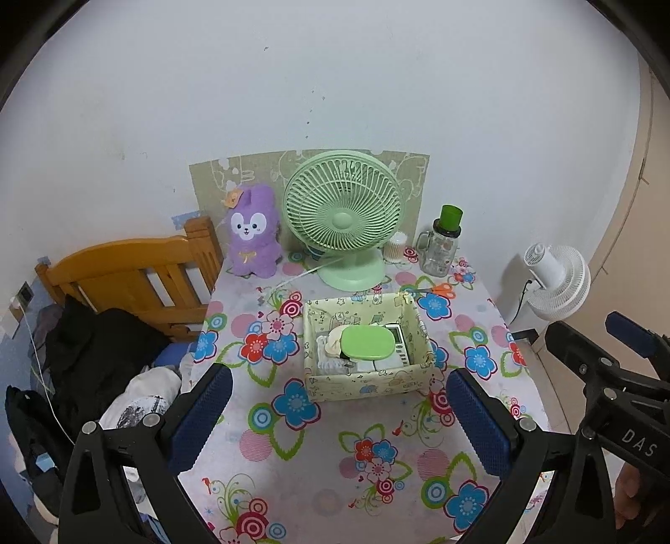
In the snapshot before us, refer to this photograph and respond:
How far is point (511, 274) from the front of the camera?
0.892m

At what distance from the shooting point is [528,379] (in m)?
0.423

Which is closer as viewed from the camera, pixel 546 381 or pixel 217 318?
pixel 217 318

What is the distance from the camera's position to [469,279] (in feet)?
2.112

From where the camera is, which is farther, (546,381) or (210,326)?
(546,381)

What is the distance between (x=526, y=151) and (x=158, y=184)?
3.432 ft

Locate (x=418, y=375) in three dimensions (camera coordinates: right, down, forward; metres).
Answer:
(0.126, 0.130, 0.371)

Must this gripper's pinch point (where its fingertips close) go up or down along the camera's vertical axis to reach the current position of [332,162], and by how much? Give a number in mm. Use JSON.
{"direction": "up", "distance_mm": 238}

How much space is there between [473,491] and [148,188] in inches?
38.34

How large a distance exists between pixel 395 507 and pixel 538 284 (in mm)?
827

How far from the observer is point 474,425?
77mm

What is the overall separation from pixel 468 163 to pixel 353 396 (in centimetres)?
63.9

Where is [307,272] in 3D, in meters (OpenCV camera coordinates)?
(-0.075, -0.050, 0.647)

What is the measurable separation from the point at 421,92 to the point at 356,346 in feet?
1.875

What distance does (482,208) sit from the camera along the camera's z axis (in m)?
0.671

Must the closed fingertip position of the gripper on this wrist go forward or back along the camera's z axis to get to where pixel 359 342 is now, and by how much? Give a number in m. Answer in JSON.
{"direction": "forward", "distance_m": 0.298}

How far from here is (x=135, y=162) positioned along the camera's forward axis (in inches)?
17.58

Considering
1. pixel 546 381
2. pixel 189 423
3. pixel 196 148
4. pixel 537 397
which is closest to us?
pixel 189 423

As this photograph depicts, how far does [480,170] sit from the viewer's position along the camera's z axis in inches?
22.95

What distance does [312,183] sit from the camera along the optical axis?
0.388 m

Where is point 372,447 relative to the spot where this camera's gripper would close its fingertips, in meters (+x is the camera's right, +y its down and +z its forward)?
(0.056, 0.215, 0.227)

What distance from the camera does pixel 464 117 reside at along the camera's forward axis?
1.561 ft

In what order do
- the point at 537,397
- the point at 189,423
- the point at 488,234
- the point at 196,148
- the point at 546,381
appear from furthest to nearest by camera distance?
1. the point at 546,381
2. the point at 488,234
3. the point at 196,148
4. the point at 537,397
5. the point at 189,423

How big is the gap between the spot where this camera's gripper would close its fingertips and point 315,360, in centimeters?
28.5

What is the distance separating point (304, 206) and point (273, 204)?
195 millimetres

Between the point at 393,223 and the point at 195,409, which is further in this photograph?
the point at 393,223

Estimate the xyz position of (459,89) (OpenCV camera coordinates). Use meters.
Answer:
(0.293, -0.488, 0.421)
